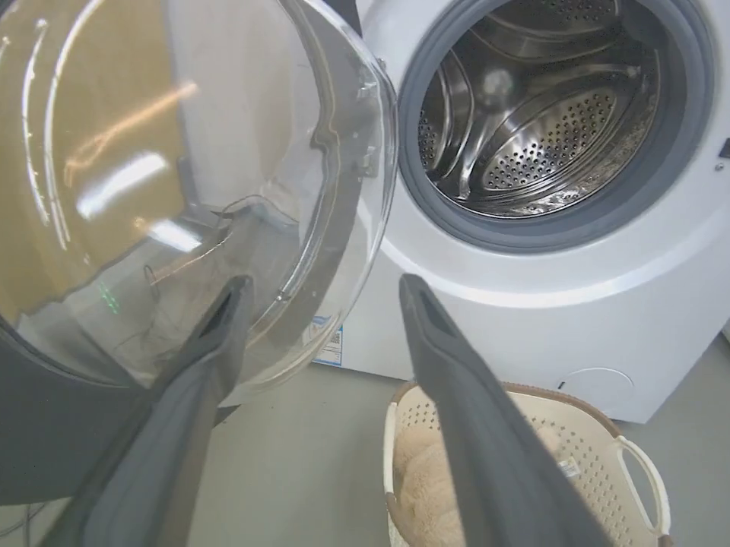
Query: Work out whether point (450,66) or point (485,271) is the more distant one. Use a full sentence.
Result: Of the two, point (450,66) and point (485,271), the farther is point (450,66).
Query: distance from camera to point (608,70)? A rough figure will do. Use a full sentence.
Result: The estimated depth of point (608,70) from the camera is 65 cm.
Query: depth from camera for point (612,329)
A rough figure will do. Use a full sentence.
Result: Point (612,329) appears at a camera distance of 55 cm.
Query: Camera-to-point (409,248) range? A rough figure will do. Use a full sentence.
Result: From the viewpoint of this photo, point (409,248) is 55 cm away.
